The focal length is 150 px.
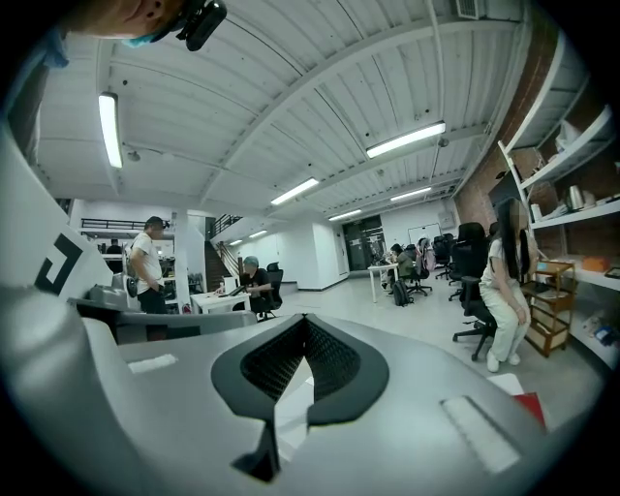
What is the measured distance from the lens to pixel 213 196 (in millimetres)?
3102

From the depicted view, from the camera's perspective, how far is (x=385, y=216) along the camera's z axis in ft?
16.370

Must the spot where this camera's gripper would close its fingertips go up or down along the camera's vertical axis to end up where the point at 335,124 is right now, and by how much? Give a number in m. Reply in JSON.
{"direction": "up", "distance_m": 1.735}

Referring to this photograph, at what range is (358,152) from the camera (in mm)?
2357

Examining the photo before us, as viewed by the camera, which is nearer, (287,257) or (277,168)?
(277,168)

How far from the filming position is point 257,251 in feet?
21.254

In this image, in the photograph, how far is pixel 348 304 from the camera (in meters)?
2.990

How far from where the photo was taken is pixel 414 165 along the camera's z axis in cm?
277.5

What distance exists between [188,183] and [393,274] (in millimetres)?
4810

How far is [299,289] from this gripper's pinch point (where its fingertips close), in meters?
5.364

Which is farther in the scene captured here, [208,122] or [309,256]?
[309,256]

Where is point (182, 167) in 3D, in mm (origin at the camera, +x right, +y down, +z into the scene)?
(-2173, -1336, 1917)

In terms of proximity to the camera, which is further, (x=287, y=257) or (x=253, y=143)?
(x=287, y=257)

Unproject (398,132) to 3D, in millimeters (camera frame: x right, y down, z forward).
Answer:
(1461, -1811, 1821)

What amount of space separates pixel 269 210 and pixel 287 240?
1.569 m

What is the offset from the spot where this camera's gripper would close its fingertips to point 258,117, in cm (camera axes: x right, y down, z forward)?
(-60.1, -159.3, 131.0)

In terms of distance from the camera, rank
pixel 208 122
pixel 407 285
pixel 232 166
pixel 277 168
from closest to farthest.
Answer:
pixel 208 122
pixel 232 166
pixel 277 168
pixel 407 285

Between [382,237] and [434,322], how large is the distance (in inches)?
149.64

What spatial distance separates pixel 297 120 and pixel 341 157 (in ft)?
3.820

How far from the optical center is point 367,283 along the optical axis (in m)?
4.726

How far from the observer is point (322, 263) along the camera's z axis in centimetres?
498.4

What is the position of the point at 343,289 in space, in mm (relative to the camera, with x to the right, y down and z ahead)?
(1124, 1440, 4536)

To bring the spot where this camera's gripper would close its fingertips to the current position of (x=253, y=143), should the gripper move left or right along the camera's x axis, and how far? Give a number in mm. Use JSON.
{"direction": "left", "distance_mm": 810}

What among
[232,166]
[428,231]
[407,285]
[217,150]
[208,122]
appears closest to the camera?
[208,122]

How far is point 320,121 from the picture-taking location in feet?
5.426

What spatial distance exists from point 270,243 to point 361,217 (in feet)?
12.312

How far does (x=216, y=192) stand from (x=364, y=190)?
3.911 meters
